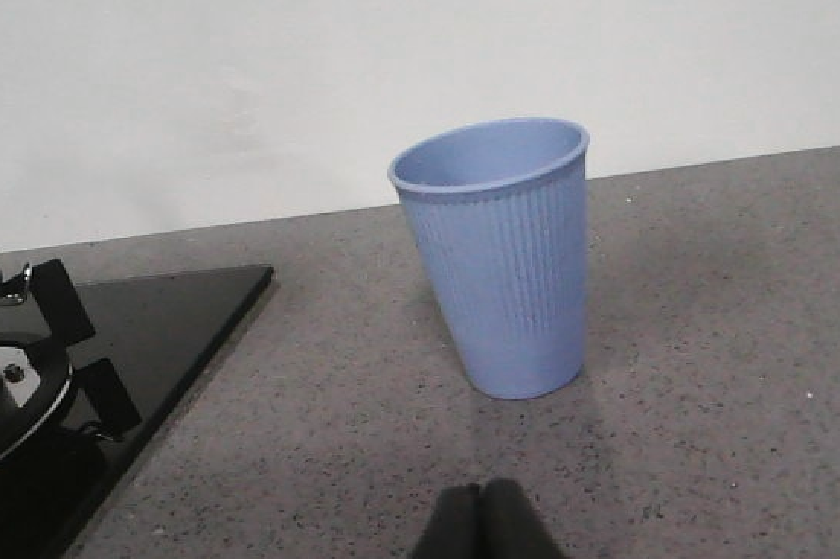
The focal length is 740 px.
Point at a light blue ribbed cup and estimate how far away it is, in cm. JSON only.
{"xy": [494, 192], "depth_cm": 26.6}
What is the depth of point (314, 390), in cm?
36.9
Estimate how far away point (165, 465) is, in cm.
33.8
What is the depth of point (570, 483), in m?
0.28
